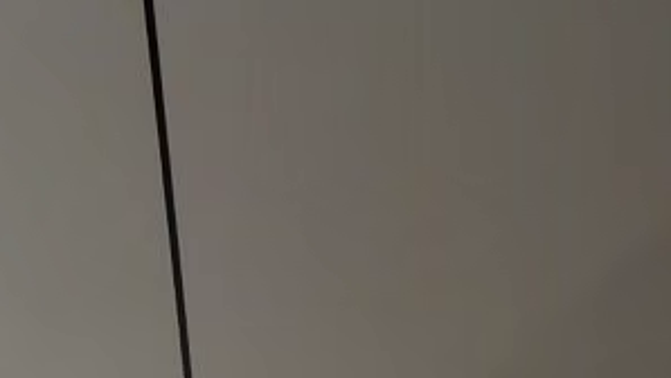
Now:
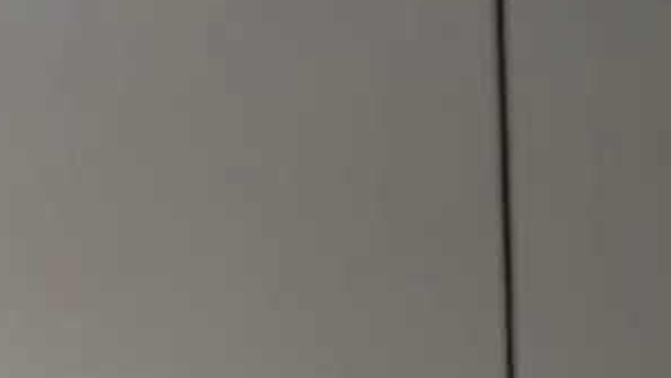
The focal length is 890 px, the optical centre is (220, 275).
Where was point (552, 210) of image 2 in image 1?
[208, 77]
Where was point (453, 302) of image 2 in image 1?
[113, 185]
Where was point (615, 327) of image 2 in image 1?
[278, 200]
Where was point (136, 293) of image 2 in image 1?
out of view
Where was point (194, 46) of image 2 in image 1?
out of view
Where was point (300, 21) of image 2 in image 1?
out of view
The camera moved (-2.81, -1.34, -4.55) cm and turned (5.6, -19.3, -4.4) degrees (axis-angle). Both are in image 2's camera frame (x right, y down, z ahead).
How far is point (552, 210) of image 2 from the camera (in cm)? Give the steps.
In image 1: (208, 77)
Lens distortion: small
Without the rotation = (208, 77) rotated by (-5.6, 19.3, 4.4) degrees = (529, 170)
Shift in y = 170 - 210 = -40 px
Pixels from centre = 170 - 275 = -105 px
Depth = (focal length * move down - pixels from centre * move ahead) / shift = (890 * (-1.34) - (-105) * (-4.55)) / (-40) = (-1192.6 - 477.75) / (-40) = -1670.35 / (-40) = 41.8 cm
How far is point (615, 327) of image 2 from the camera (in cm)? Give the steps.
In image 1: (278, 200)
Lens distortion: small
Without the rotation = (278, 200) rotated by (-5.6, 19.3, 4.4) degrees = (600, 303)
Shift in y = 303 - 327 = -24 px
Pixels from centre = 303 - 275 = 28 px
Depth = (focal length * move down - pixels from centre * move ahead) / shift = (890 * (-1.34) - 28 * (-4.55)) / (-24) = (-1192.6 - (-127.4)) / (-24) = -1065.2 / (-24) = 44.4 cm
